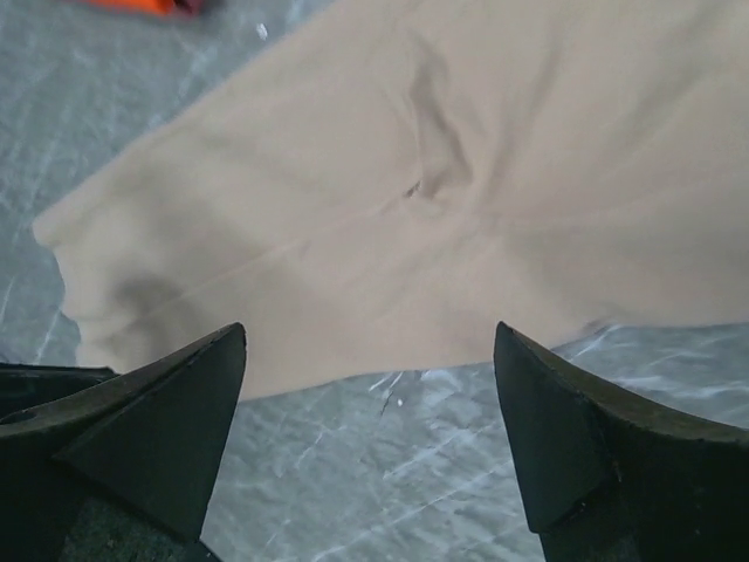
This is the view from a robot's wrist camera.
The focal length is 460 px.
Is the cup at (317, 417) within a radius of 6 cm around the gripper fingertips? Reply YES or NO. no cup in this image
